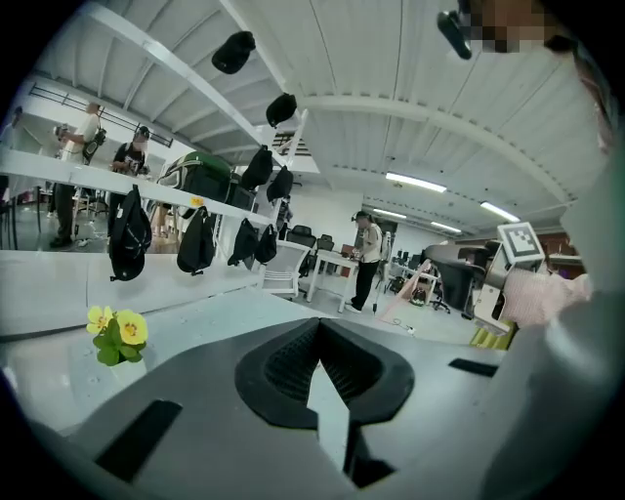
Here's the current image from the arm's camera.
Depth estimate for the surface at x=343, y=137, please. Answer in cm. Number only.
237.8
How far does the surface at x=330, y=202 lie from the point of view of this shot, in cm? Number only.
475.0
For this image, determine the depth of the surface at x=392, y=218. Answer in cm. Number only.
482.4
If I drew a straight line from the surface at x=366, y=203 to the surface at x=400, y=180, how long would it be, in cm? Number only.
227.3
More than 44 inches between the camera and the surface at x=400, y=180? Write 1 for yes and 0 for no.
1
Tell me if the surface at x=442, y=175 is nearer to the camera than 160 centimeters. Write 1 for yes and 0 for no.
0
